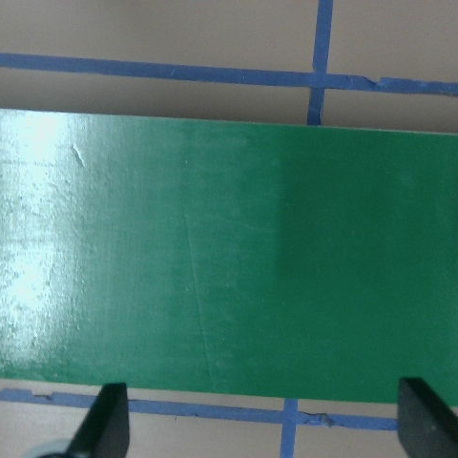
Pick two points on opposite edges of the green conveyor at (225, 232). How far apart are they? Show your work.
True size: about 14.9 cm
Endpoints: (217, 393), (232, 123)
Apparent size = sqrt((232 - 217)^2 + (393 - 123)^2) = 270 px
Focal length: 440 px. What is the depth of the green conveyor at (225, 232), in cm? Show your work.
Depth = focal length * true size / apparent size = 440 * 14.9 / 270 = 24.3 cm
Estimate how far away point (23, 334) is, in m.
0.251
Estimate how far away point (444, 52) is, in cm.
29.9
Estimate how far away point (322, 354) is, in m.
0.247
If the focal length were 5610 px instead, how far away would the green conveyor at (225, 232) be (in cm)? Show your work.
Depth = focal length * true size / apparent size = 5610 * 14.9 / 270 = 309.6 cm
